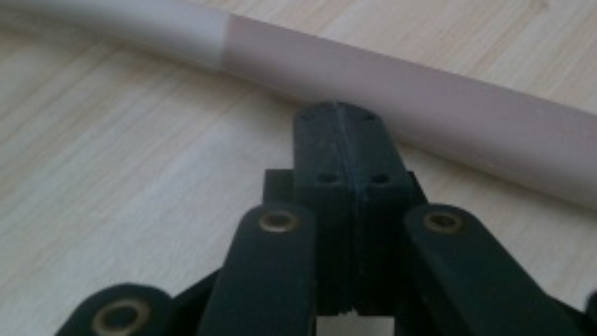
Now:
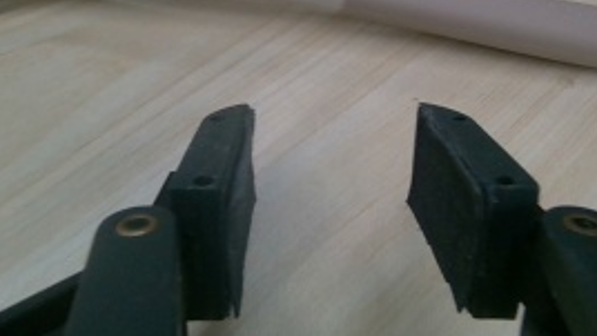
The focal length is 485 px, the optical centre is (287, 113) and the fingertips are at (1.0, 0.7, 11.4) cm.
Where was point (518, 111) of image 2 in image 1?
[484, 46]
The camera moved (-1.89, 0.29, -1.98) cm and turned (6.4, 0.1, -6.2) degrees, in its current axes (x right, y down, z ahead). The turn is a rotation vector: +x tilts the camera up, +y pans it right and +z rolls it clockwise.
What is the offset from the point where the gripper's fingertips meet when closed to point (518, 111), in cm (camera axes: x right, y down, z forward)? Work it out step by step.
Match in image 1: (484, 46)
Lens distortion: small
Without the rotation = (484, 46) rotated by (-6.4, -0.1, 6.2) degrees = (485, 122)
Parallax in x = 485 - 518 = -33 px
Pixels from centre = 485 - 287 = 198 px
Depth = (focal length · move right - pixels from centre · move ahead) / parallax = (485 · (-1.89) - 198 · (-1.98)) / (-33) = (-916.65 - (-392.04)) / (-33) = -524.61 / (-33) = 15.9 cm
Right of the camera = (x - centre x) · depth / focal length = (518 - 287) · 15.9 / 485 = 7.6 cm
Down from the camera = (y - centre y) · depth / focal length = (111 - 113) · 15.9 / 485 = -0.1 cm
Offset = (right, down, depth) - fingertips = (7.6, -0.1, 15.9) - (1.0, 0.7, 11.4) = (6.6, -0.8, 4.5) cm
If I closed now, would that point be between the fingertips? no
